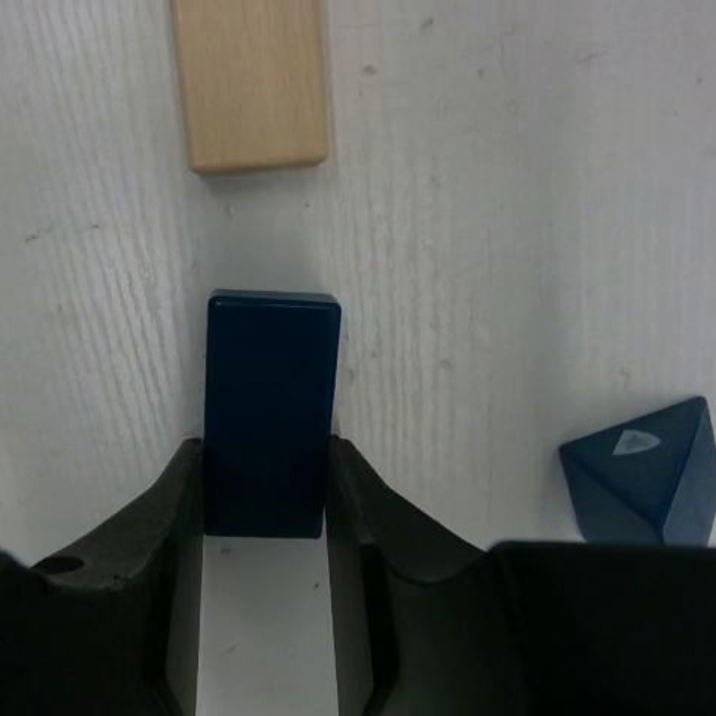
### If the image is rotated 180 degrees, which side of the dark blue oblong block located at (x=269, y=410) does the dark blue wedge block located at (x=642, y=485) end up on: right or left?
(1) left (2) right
1

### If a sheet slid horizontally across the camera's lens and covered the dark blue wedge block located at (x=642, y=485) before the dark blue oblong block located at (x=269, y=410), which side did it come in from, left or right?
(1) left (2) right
2

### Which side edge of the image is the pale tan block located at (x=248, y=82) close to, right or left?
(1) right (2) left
2

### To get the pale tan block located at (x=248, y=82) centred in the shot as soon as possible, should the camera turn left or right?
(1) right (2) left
2

